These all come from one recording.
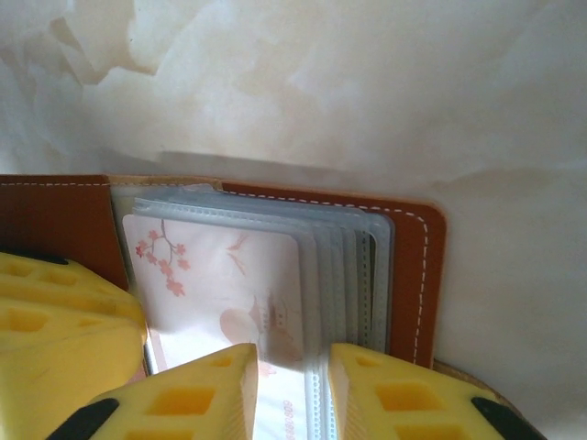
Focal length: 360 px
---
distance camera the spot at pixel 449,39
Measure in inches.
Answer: 2.6in.
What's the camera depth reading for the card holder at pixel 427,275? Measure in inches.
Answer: 3.1in.
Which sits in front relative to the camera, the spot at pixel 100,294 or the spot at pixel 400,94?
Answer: The spot at pixel 400,94.
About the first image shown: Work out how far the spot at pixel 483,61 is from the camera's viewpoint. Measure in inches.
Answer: 2.5in.
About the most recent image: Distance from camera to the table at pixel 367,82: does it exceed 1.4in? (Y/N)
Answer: Y.
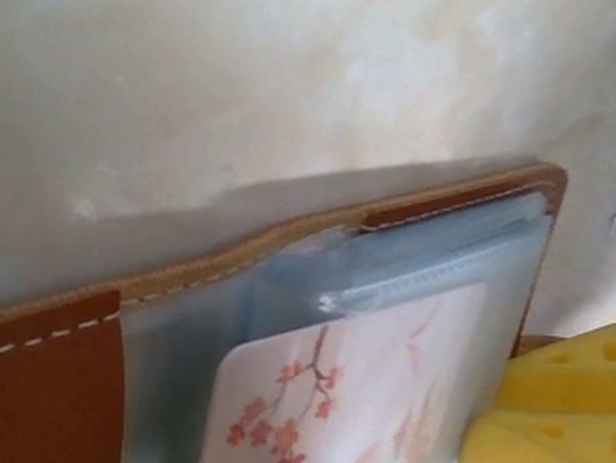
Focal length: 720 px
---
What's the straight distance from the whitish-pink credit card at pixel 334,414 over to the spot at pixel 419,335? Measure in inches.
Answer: 0.7in.
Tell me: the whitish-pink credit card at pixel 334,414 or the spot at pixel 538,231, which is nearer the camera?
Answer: The whitish-pink credit card at pixel 334,414.
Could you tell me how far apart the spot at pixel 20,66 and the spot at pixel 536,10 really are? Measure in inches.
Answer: 3.4in.
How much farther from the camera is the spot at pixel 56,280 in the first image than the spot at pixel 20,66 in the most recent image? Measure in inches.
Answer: 2.1in.
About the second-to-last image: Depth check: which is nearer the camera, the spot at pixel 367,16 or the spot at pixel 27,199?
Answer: The spot at pixel 367,16.
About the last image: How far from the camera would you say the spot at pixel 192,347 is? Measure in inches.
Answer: 3.4in.
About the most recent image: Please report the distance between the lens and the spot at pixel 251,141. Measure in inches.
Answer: 3.4in.
